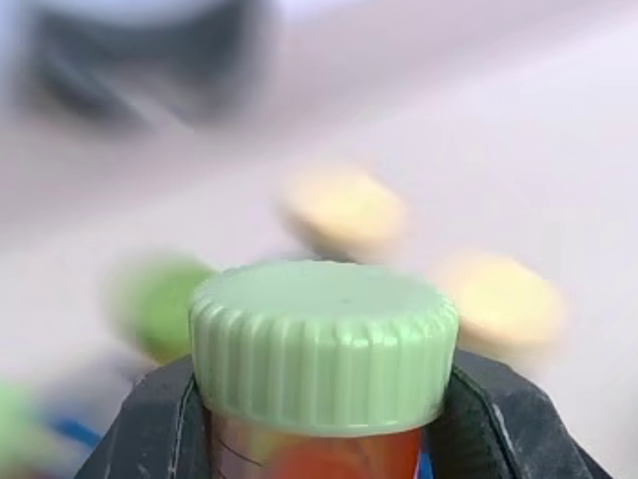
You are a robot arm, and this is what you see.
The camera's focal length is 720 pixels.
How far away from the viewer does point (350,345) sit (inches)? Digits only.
3
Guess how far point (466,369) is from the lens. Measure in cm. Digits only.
9
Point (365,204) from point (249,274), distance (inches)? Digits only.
6
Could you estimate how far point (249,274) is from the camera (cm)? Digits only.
10
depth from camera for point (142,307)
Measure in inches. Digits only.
8
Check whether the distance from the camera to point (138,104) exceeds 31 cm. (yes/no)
Yes
